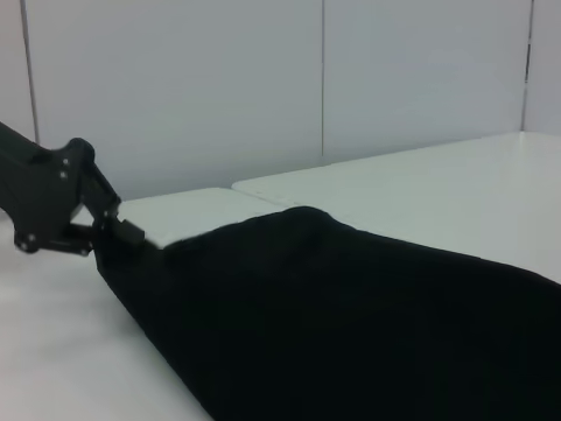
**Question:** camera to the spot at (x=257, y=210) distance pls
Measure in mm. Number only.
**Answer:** 747

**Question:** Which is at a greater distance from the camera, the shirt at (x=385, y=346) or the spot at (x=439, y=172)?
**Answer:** spot at (x=439, y=172)

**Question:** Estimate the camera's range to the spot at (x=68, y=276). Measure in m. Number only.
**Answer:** 0.561

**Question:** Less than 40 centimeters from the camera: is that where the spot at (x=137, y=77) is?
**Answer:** No.

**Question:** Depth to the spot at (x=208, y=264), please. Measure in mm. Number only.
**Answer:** 544

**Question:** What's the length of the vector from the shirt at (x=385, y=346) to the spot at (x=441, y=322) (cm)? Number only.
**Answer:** 5.2

